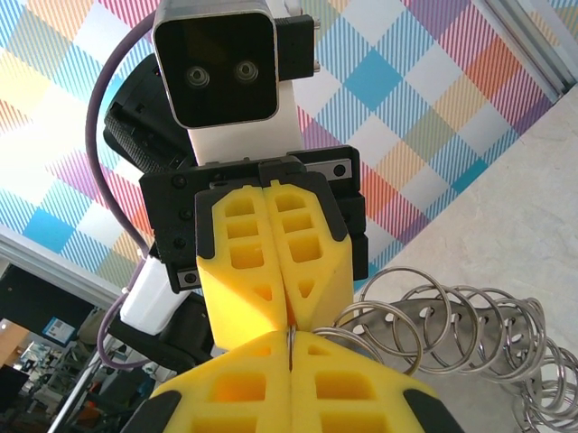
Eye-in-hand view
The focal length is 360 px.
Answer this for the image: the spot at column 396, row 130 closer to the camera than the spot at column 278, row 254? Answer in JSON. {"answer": false}
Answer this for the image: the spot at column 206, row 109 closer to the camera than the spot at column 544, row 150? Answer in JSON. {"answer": true}
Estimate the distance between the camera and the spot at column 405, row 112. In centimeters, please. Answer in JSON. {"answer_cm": 73.6}
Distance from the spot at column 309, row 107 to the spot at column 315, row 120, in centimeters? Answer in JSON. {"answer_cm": 2.9}
